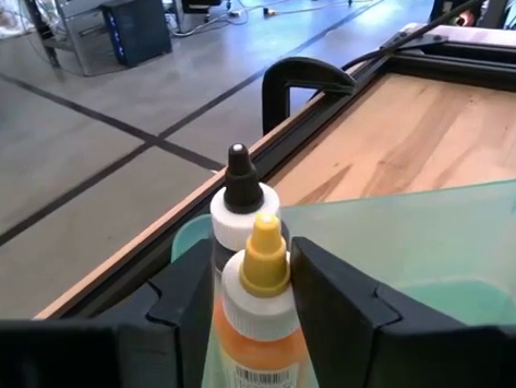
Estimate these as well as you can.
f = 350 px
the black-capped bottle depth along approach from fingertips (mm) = 18
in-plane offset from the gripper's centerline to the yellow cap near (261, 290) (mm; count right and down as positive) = 1, 3
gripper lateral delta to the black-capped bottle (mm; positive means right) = -5
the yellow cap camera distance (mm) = 98
